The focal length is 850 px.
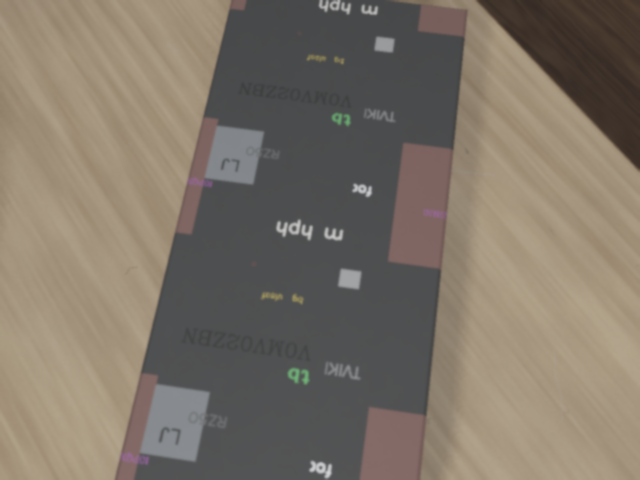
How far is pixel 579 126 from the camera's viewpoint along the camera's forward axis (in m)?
0.32

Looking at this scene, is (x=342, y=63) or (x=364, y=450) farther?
(x=342, y=63)

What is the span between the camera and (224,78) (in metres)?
0.21

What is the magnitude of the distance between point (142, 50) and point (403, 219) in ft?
0.58

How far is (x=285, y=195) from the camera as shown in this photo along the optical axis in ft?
0.66

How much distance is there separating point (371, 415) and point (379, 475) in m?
0.01

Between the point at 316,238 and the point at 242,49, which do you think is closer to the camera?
the point at 316,238

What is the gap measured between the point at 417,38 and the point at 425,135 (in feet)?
0.10

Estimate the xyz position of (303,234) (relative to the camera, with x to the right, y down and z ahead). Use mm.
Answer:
(-4, -1, 197)

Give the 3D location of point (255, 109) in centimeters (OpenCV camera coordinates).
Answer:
(-1.6, -3.2, 21.1)

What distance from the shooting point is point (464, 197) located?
307 mm

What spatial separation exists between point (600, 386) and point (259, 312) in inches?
5.58

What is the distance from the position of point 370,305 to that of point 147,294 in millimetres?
125

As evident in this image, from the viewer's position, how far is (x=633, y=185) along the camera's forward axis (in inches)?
12.16

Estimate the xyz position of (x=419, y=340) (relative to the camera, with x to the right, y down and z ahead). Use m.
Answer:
(0.022, 0.022, 0.186)

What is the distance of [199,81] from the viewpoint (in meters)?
0.33

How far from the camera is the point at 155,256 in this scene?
11.75 inches

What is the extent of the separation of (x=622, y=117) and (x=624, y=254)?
56.2 cm

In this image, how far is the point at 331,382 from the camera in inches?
7.20

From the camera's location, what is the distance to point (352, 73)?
215mm
